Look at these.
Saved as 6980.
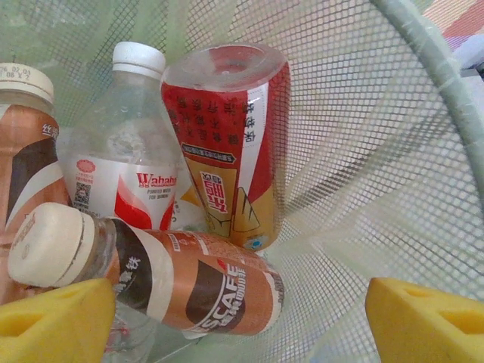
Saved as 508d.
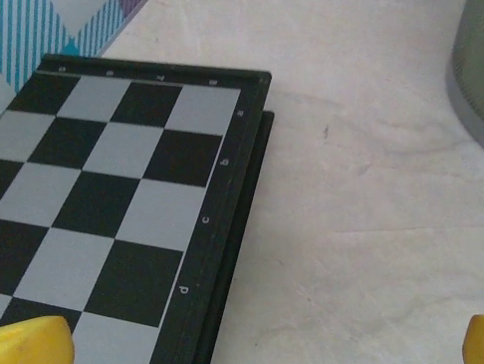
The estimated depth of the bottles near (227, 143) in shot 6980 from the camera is 15.9 cm.
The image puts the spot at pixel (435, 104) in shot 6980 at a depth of 12.6 cm.
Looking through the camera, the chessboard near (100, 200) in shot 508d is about 22.9 cm away.
